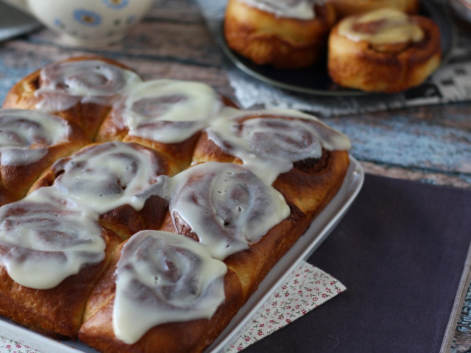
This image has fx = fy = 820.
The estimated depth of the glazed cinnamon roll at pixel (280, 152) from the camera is 18 inches.
